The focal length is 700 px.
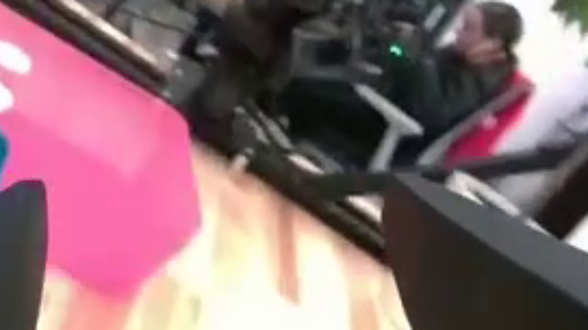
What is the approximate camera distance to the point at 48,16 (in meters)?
0.703

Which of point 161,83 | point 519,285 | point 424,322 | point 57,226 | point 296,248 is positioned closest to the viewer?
point 519,285

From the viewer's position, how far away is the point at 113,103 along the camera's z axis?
53.8 centimetres

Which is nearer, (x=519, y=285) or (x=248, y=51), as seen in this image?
(x=519, y=285)

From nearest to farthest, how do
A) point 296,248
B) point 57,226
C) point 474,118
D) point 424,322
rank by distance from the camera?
point 424,322 → point 57,226 → point 296,248 → point 474,118

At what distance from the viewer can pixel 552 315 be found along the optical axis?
76 mm

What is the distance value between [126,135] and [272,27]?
0.227m

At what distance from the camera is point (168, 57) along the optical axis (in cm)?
83.8

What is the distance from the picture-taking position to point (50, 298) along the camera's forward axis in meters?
0.383

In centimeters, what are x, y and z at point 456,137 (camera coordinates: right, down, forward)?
(48.7, -9.1, 232.7)

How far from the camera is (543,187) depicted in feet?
2.504

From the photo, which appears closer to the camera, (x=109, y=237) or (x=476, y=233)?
(x=476, y=233)

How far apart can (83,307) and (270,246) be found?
0.275 metres

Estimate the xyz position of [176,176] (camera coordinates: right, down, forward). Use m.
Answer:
(-0.083, 0.009, 0.492)

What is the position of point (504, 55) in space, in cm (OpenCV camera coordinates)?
(65.5, -35.7, 239.5)

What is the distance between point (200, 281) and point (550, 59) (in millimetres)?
3639

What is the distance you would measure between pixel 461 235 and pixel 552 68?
3.975 meters

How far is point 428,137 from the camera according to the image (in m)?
2.305

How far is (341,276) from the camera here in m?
0.705

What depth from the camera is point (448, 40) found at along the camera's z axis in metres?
2.399

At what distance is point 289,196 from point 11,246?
2.327ft

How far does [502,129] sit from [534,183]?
163.3 centimetres

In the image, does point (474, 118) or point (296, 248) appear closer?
point (296, 248)
